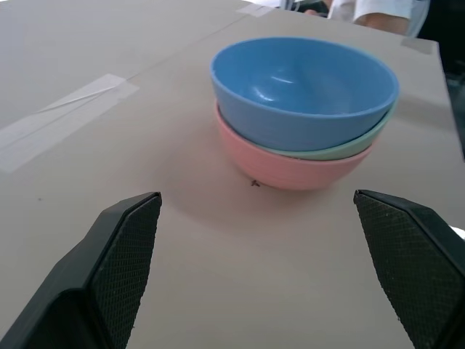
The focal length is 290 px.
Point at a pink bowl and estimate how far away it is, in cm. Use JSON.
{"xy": [278, 171], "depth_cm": 19.7}
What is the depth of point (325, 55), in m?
0.258
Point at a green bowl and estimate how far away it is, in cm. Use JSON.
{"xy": [354, 147], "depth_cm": 18.5}
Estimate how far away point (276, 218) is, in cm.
22.3
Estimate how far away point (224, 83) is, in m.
0.233
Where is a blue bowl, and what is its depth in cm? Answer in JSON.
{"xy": [291, 94], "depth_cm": 27.5}
